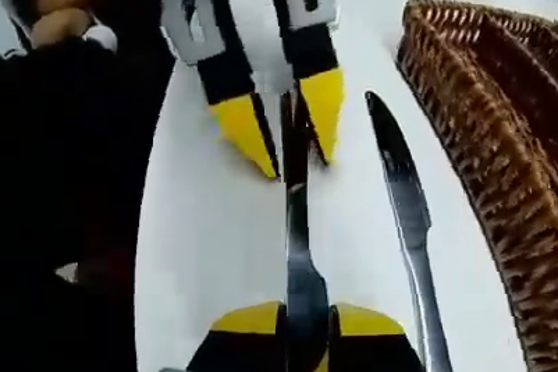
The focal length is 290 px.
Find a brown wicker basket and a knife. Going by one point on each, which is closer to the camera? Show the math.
Brown wicker basket: pixel (526, 134), depth ≈ 16.7 cm
Knife: pixel (306, 287), depth ≈ 12.8 cm
Compare the depths: 12.8 < 16.7
Closer to the camera: knife
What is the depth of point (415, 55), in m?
0.182
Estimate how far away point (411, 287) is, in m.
0.124
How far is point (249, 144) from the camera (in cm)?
14.1
